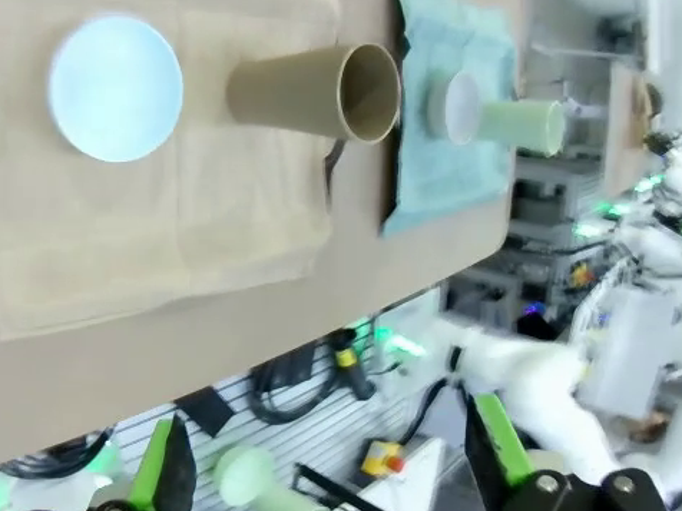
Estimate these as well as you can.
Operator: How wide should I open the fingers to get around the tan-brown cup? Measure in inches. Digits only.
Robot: 2.8
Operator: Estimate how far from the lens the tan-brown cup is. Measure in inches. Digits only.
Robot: 16.2
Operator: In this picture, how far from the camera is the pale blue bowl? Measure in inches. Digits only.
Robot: 15.2
